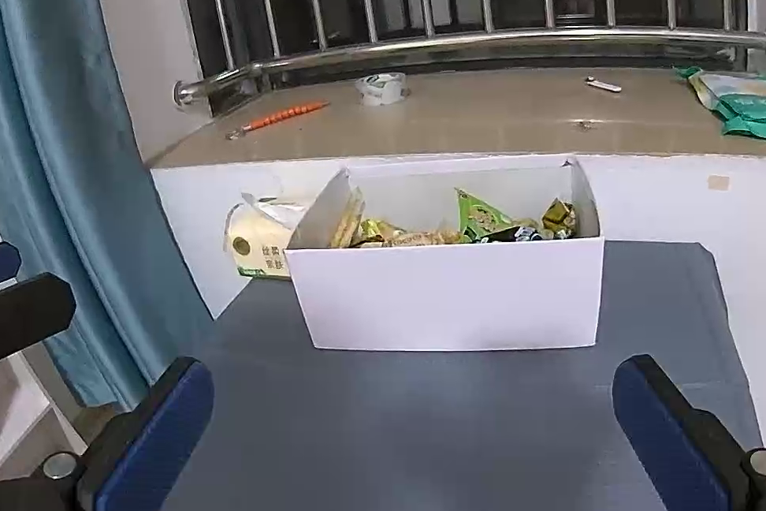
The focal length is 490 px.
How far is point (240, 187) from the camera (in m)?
0.722
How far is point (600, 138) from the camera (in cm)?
59.2
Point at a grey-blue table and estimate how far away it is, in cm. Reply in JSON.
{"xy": [457, 466], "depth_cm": 33.7}
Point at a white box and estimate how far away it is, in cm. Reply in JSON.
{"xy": [448, 300], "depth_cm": 42.4}
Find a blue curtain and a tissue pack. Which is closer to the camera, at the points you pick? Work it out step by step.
Blue curtain: at (40, 70), depth ≈ 53.3 cm
Tissue pack: at (257, 233), depth ≈ 58.7 cm
Comparison: 53.3 < 58.7
Closer to the camera: blue curtain
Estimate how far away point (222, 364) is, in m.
0.475
